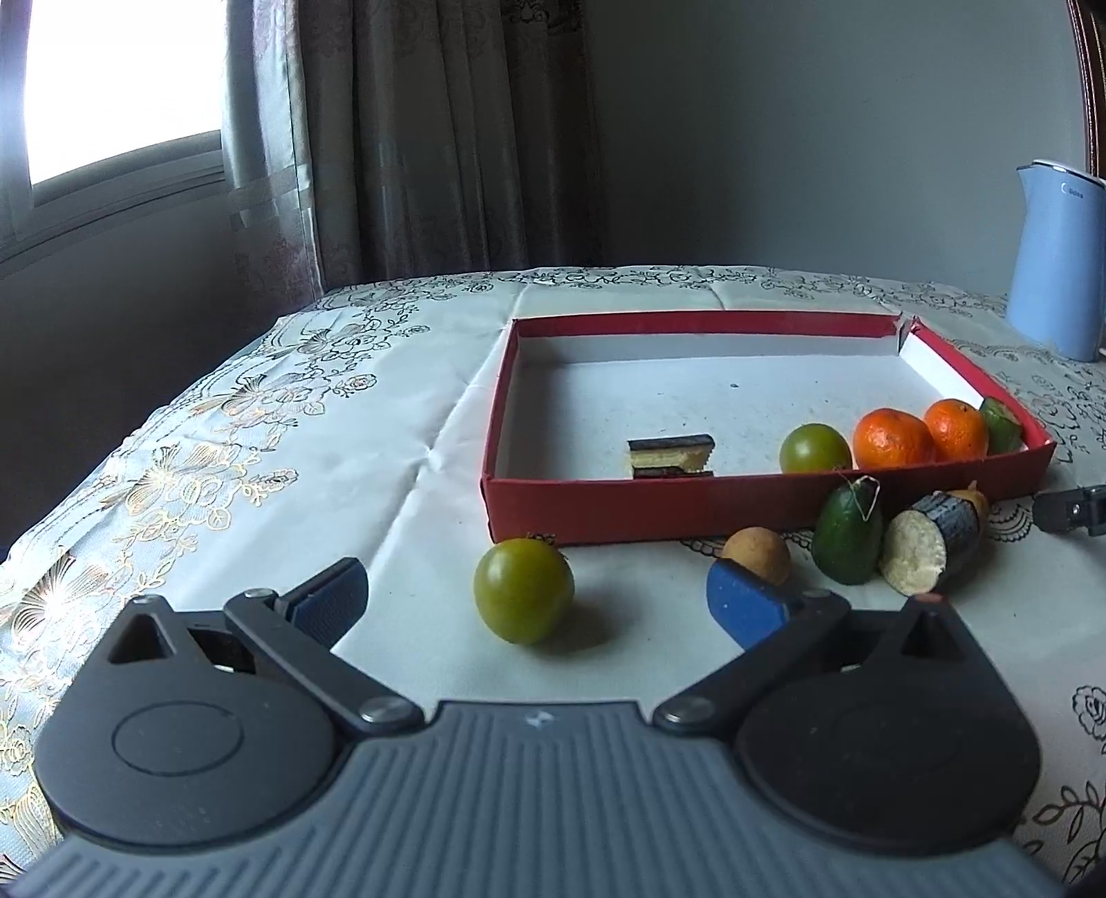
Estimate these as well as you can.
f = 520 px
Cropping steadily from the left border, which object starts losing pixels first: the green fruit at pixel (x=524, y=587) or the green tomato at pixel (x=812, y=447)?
the green fruit
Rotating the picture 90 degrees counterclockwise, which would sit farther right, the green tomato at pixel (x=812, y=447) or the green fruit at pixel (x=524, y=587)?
the green fruit
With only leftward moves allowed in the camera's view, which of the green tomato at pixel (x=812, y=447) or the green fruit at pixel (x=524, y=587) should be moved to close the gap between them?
the green tomato
